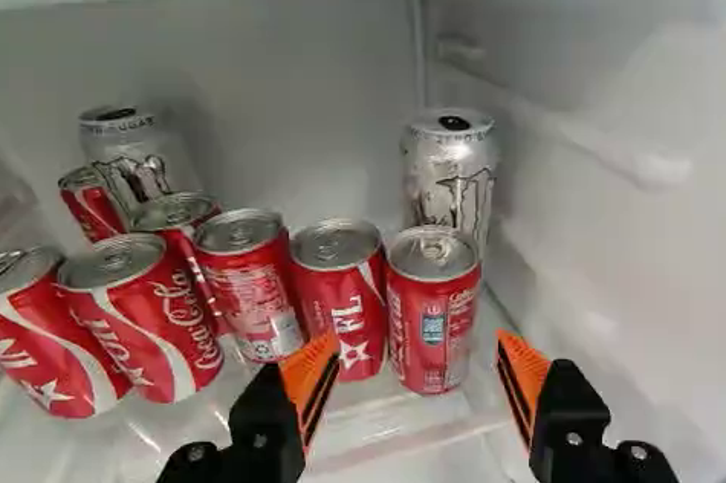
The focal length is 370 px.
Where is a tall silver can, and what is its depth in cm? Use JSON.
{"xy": [450, 149], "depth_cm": 21.5}
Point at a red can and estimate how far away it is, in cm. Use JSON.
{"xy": [130, 292], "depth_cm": 19.4}
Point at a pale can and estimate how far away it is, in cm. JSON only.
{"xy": [433, 259], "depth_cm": 20.4}
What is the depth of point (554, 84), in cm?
19.5
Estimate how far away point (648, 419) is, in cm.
18.1
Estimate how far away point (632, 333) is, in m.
0.18
